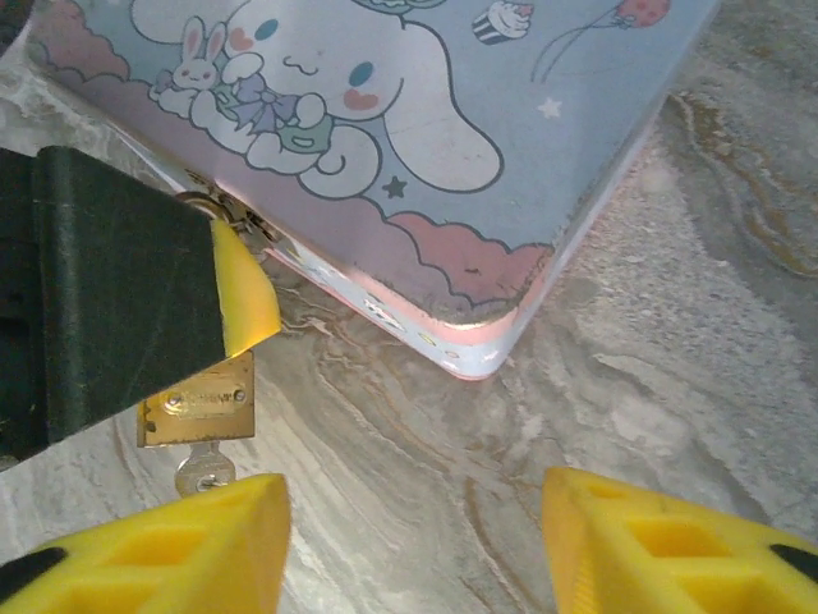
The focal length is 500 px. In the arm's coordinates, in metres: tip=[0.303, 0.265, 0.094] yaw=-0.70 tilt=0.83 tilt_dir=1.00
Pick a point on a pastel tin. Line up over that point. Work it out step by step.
Pastel tin: at (422, 115)
Spot straight below the gripper: (448, 501)
Offset right in the image ≈ 0.003 m
Offset up in the image ≈ 0.086 m
Image right, in the arm's axes = (cos(yaw), sin(yaw)) = (cos(-0.70), sin(-0.70)) = (0.765, -0.644)
Image up, in the arm's axes = (-sin(yaw), cos(yaw)) = (0.644, 0.765)
Move = offset right × image right + offset up × image up = 0.003 × (0.765, -0.644) + 0.086 × (0.644, 0.765) = (0.058, 0.064) m
New position = tip + move = (0.303, 0.265) + (0.058, 0.064) = (0.361, 0.329) m
Length of the move = √(0.058² + 0.064²) = 0.086 m
Lined up before moving (within 0.02 m)? 0.086 ≥ 0.02, so no
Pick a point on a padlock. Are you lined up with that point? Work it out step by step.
Padlock: at (198, 403)
Spot straight below the gripper: (448, 501)
Offset right in the image ≈ -0.065 m
Offset up in the image ≈ 0.025 m
Image right, in the arm's axes = (cos(yaw), sin(yaw)) = (cos(-0.70), sin(-0.70)) = (0.765, -0.644)
Image up, in the arm's axes = (-sin(yaw), cos(yaw)) = (0.644, 0.765)
Move = offset right × image right + offset up × image up = -0.065 × (0.765, -0.644) + 0.025 × (0.644, 0.765) = (-0.034, 0.061) m
New position = tip + move = (0.303, 0.265) + (-0.034, 0.061) = (0.269, 0.326) m
Length of the move = √((-0.034)² + 0.061²) = 0.070 m
Lined up (within 0.02 m)? 0.070 ≥ 0.02, so no
